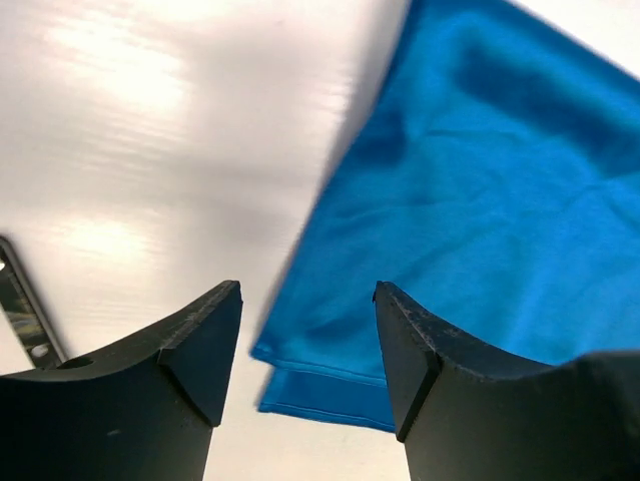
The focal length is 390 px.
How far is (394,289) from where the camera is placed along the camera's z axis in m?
0.133

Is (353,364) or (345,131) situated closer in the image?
(345,131)

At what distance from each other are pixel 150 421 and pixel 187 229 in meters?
0.126

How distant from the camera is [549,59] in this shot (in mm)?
191

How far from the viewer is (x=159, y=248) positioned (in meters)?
0.190

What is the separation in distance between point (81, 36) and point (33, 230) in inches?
3.39

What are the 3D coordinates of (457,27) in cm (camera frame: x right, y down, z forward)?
(6.2, -9.7, 17.7)

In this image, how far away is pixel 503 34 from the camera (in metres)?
0.182

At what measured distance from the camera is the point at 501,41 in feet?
0.601

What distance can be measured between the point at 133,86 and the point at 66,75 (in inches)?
0.97

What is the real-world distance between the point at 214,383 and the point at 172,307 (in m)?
0.098

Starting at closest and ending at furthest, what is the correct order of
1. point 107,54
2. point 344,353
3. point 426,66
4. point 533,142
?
1. point 107,54
2. point 426,66
3. point 533,142
4. point 344,353

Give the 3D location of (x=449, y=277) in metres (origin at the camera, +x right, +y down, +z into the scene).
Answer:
(0.077, 0.022, 0.231)

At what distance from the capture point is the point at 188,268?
0.197m

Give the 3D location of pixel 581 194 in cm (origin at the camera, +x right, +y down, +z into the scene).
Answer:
(15.3, -2.7, 22.7)

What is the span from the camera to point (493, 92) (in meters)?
0.193

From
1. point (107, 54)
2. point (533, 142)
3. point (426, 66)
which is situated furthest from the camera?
point (533, 142)

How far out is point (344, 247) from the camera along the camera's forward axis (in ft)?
0.689

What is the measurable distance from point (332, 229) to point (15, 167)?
5.61 inches

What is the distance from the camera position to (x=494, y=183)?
0.213 meters

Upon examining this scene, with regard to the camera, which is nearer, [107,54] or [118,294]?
[107,54]

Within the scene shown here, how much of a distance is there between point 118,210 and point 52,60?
64 millimetres

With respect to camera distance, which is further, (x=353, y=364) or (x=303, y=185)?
(x=353, y=364)
